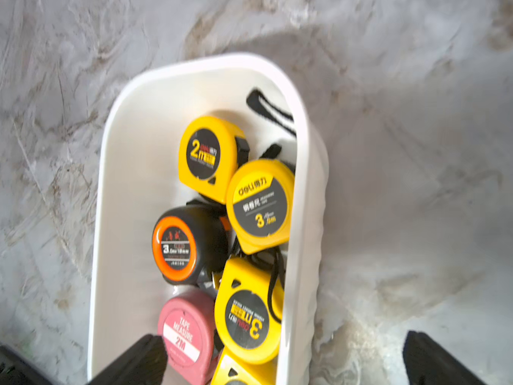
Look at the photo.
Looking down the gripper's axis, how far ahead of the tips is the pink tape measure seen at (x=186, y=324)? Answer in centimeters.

About 7.6 cm, forward only.

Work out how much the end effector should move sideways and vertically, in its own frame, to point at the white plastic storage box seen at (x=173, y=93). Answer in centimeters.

It's 8.0 cm to the left and 7.0 cm up.

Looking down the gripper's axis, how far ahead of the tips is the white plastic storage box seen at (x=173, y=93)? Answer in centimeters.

About 12.8 cm, forward only.

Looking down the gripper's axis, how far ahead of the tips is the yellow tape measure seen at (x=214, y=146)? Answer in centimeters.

About 11.6 cm, forward only.

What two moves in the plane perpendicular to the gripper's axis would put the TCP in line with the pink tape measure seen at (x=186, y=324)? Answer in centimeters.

Aligning the claw with the pink tape measure seen at (x=186, y=324) in the end effector's frame takes 7.9 cm to the left and 8.3 cm down.

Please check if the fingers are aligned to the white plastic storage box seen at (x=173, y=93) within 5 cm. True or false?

false

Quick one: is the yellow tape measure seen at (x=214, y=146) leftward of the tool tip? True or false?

true

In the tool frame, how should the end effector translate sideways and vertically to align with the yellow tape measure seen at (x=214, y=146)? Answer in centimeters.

To center the yellow tape measure seen at (x=214, y=146) on the tool axis, the gripper moves 5.3 cm to the left and 3.9 cm up.

